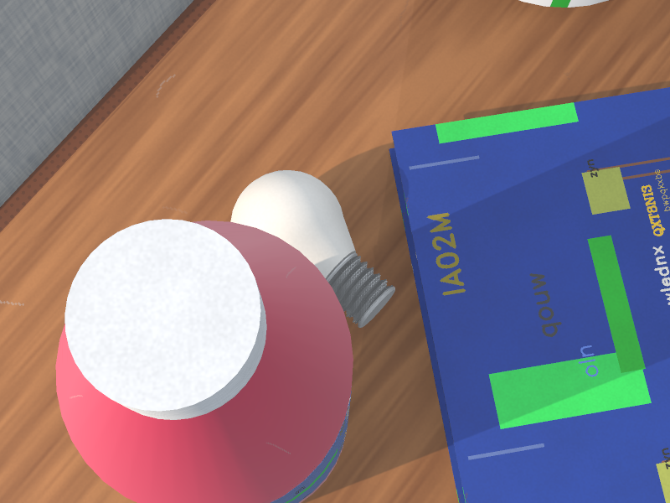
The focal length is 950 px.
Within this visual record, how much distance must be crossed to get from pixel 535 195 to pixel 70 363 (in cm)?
16.9

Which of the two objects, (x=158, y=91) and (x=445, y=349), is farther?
(x=158, y=91)

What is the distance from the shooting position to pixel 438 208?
29.8 centimetres

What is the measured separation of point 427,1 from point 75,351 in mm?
230

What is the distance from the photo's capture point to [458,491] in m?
0.29

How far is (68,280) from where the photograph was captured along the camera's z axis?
0.31m

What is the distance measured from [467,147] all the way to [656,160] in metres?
0.06

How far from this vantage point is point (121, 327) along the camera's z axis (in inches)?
5.69

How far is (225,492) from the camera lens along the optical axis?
6.99 inches

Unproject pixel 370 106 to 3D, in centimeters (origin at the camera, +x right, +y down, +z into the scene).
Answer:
(1.2, -5.0, 32.5)

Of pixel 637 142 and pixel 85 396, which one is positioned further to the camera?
pixel 637 142

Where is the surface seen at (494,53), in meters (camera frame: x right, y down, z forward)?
(0.056, -0.069, 0.330)

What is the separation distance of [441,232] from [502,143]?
3.6 cm

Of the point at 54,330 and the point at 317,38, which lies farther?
the point at 317,38

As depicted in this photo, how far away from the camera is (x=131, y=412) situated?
0.531ft

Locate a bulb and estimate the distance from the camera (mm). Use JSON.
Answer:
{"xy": [315, 235], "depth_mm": 279}

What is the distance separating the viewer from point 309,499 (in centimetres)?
28.9

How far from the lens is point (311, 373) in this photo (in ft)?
0.58
